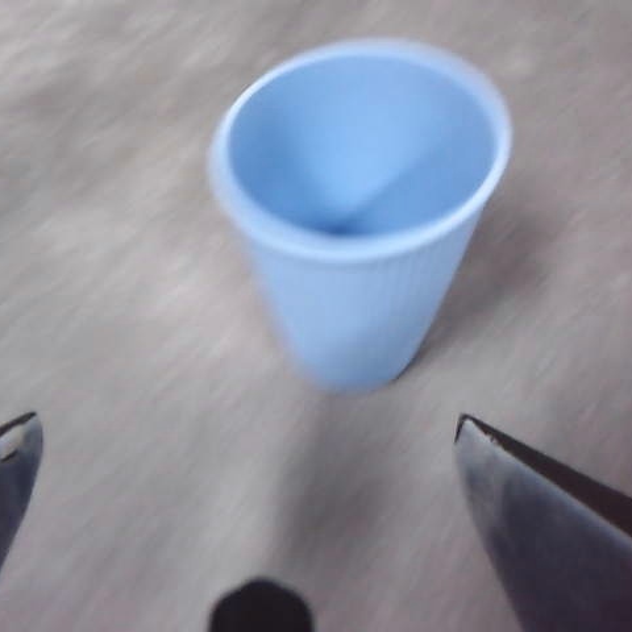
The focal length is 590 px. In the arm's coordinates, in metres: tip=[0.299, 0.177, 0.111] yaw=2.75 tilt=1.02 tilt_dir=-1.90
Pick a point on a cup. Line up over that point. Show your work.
Cup: at (362, 212)
Where the gripper would land: (277, 552)
Offset right in the picture ≈ 0.038 m
Offset up in the picture ≈ 0.105 m
Picture right, in the arm's axes = (cos(yaw), sin(yaw)) = (cos(2.75), sin(2.75)) = (-0.924, 0.382)
Picture up, in the arm's axes = (-sin(yaw), cos(yaw)) = (-0.382, -0.924)
Move = offset right × picture right + offset up × picture up = 0.038 × (-0.924, 0.382) + 0.105 × (-0.382, -0.924) = (-0.075, -0.083) m
Goal = tip + move = (0.299, 0.177) + (-0.075, -0.083) = (0.224, 0.094) m
Distance to move = √((-0.075)² + (-0.083)²) = 0.112 m
Already lined up (within 0.02 m)? 0.112 ≥ 0.02, so no
